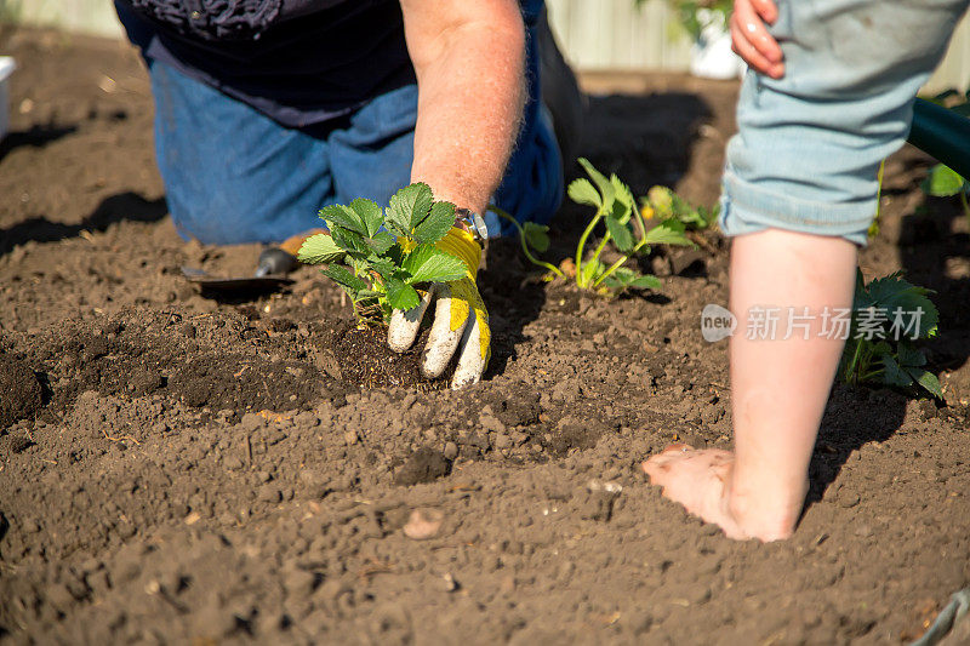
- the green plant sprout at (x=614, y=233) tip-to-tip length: 0.2 meters.
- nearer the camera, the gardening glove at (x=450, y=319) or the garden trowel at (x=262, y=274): The gardening glove.
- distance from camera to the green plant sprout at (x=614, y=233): 1.2 meters.
